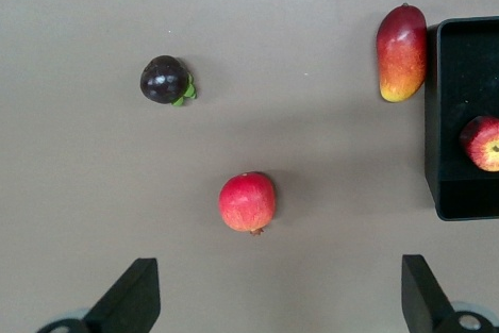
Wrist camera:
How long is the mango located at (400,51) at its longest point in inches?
around 4.7in

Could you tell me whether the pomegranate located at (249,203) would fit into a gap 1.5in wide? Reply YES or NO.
NO

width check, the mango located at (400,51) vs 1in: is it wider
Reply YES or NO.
YES

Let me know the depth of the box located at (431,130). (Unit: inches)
around 20.5in

